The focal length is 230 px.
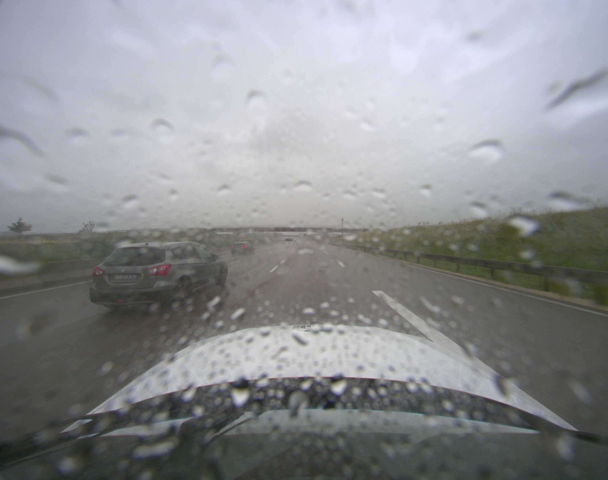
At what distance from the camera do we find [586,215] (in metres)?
11.2

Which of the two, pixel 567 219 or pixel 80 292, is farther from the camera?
pixel 567 219

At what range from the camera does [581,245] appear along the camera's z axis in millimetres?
9655

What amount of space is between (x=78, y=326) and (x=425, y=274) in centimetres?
1031

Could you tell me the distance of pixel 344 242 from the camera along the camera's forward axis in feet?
223

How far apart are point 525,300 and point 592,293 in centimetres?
328

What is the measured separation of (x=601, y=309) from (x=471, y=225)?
1616 centimetres

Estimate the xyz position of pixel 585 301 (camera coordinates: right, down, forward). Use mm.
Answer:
(6513, 1454, 5349)

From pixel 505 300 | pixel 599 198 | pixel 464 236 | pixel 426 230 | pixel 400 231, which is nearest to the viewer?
pixel 505 300

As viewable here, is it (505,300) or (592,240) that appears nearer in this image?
(505,300)

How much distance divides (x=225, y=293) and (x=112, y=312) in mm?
3322

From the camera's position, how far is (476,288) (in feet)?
21.8

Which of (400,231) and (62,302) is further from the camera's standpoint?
(400,231)

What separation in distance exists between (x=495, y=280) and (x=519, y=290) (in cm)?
210

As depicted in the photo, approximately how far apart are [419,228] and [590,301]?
80.8 ft

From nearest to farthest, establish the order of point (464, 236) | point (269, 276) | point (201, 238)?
point (269, 276)
point (464, 236)
point (201, 238)

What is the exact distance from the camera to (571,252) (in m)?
9.79

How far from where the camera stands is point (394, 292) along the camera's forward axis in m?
6.47

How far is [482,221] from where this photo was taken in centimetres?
1843

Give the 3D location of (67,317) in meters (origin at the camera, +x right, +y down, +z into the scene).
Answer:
(-3.16, 1.02, 2.98)

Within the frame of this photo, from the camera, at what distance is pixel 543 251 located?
10.9 metres

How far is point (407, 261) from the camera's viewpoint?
51.9ft

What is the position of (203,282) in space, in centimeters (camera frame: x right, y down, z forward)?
(-281, 115, 610)
